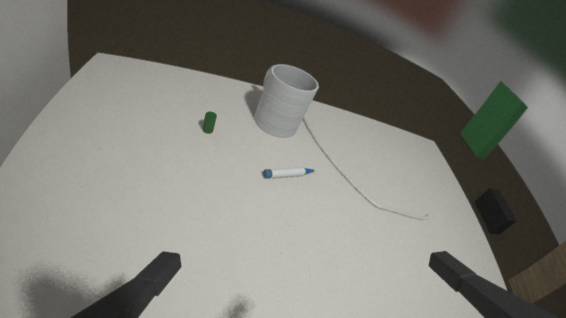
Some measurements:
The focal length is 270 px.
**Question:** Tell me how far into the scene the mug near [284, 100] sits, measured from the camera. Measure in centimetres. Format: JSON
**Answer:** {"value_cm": 39.9}

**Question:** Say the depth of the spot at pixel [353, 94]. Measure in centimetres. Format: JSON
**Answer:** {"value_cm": 236.4}

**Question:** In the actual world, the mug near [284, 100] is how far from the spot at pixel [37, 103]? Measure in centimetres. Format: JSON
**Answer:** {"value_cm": 49.9}

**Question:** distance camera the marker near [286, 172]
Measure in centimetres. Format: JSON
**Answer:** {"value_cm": 38.1}

